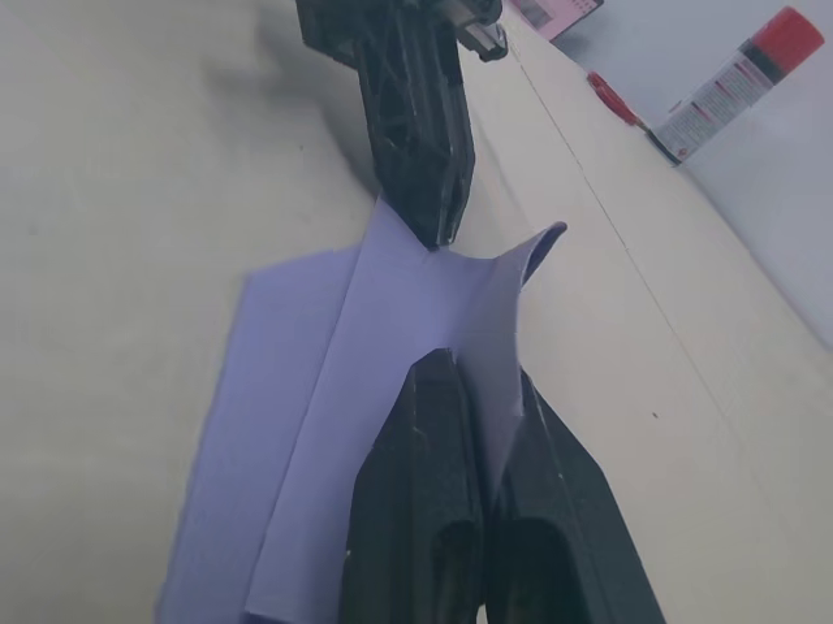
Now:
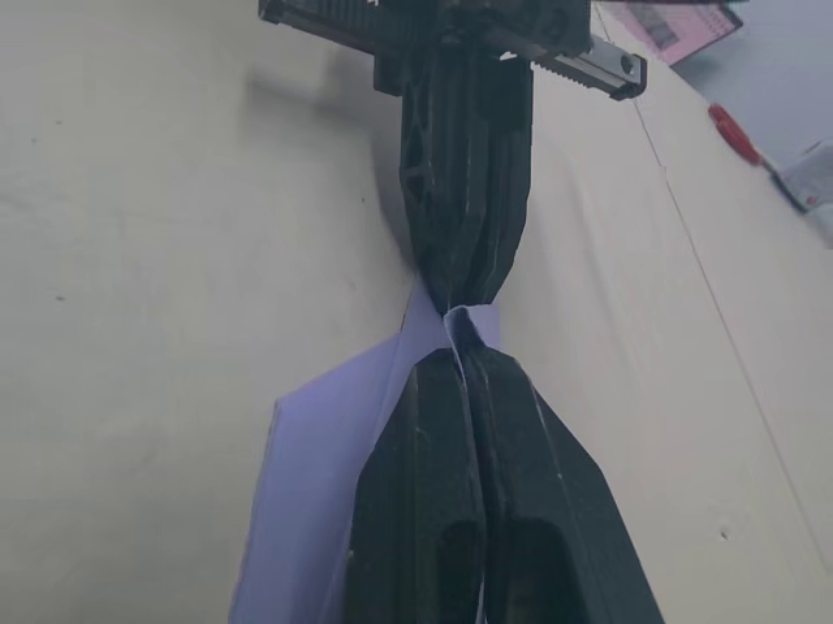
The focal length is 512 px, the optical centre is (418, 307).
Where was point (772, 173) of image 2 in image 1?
[647, 131]
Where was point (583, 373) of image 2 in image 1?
[524, 299]
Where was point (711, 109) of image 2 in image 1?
[589, 77]
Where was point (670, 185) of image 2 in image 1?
[567, 143]
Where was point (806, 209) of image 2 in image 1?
[679, 161]
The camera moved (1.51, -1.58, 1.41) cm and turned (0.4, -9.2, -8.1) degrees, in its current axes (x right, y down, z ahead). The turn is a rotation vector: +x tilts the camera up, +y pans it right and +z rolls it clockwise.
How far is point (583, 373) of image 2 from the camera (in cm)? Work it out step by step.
In image 1: (524, 299)
Lens distortion: small
Without the rotation = (524, 299) rotated by (-0.4, 9.2, 8.1) degrees = (613, 324)
Disparity in y = 324 − 373 = -49 px
Pixels from centre = 324 − 307 = 17 px
Depth = (focal length × move down − pixels from centre × move ahead) ÷ disparity = (512 × (-1.58) − 17 × 1.41) ÷ (-49) = (-808.96 − 23.97) ÷ (-49) = -832.93 ÷ (-49) = 17.0 cm
